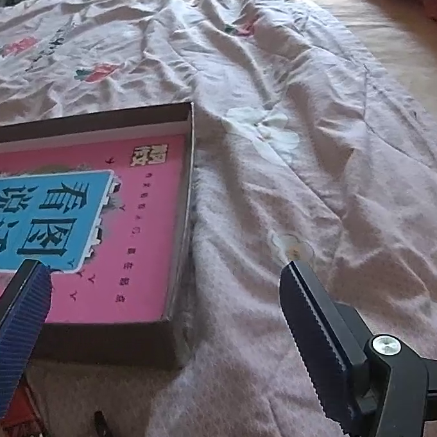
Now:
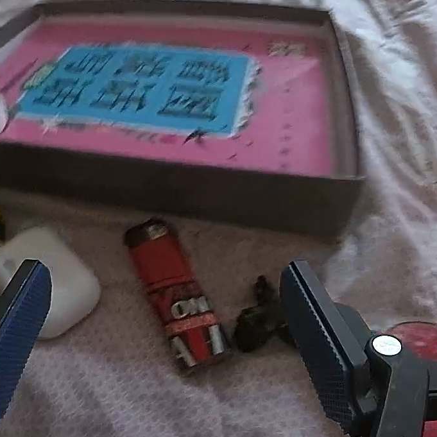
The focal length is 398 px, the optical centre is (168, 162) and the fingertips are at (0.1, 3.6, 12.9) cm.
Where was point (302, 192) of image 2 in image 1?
[122, 335]
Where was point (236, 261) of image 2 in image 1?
[78, 398]
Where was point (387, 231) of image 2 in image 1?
[216, 360]
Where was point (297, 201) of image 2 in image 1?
[122, 341]
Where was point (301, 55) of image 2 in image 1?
[163, 158]
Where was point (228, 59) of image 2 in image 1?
[89, 178]
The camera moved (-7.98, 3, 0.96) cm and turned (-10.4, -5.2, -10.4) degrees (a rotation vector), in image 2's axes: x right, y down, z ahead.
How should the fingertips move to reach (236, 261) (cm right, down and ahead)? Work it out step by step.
In image 1: (78, 398)
Lens distortion: too large to triangulate
Estimated depth: about 18.4 cm
Right of the camera = (x - centre x) * depth / focal length = (236 - 168) * 18.4 / 398 = 3.1 cm
Down from the camera = (y - centre y) * depth / focal length = (261 - 162) * 18.4 / 398 = 4.6 cm
Offset = (right, down, depth) - fingertips = (3.1, 4.6, 18.4) - (0.1, 3.6, 12.9) = (3.0, 1.0, 5.5) cm
Between the fingers? no
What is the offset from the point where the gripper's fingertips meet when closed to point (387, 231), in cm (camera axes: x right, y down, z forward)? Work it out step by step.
In image 1: (216, 360)
Lens distortion: too large to triangulate
Estimated depth: about 16.7 cm
Right of the camera: about 10.4 cm
Down from the camera: about 3.3 cm
Offset = (right, down, depth) - fingertips = (10.4, 3.3, 16.7) - (0.1, 3.6, 12.9) = (10.3, -0.3, 3.8) cm
Between the fingers? no
